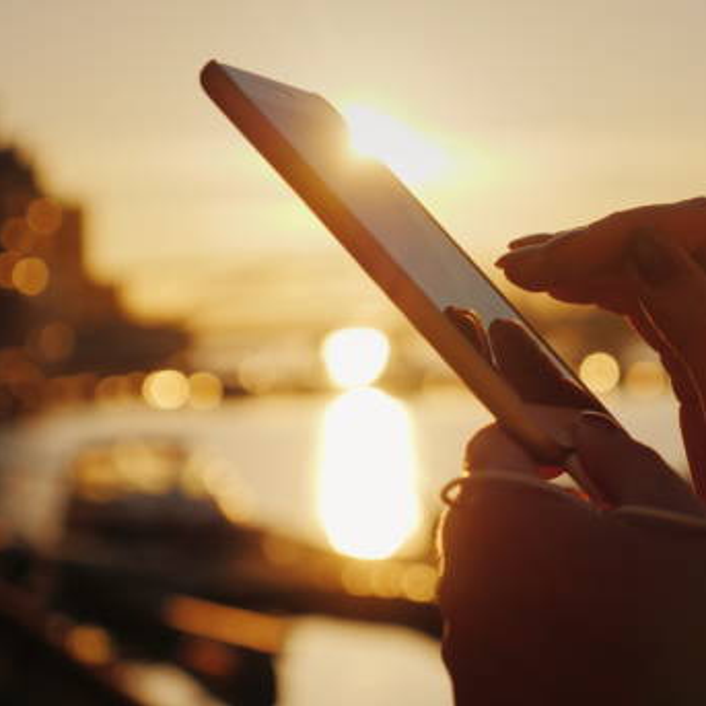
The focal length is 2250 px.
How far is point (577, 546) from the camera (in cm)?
50.8
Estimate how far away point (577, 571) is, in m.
0.51
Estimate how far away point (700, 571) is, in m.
0.50
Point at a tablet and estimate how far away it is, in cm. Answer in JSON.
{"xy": [410, 260], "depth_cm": 61.1}
